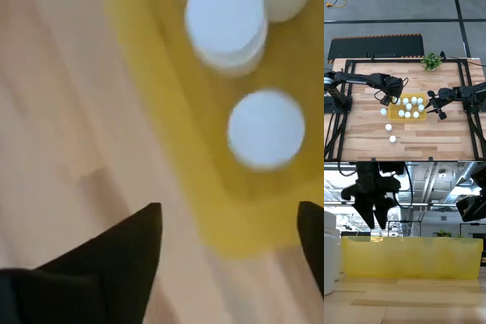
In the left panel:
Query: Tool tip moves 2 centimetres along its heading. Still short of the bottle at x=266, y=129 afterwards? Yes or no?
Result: yes
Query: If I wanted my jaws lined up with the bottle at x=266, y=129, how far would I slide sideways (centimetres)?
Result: Just about 1.7 centimetres to the right.
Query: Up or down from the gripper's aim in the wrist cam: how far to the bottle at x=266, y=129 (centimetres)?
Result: Looks like 2.5 centimetres up.
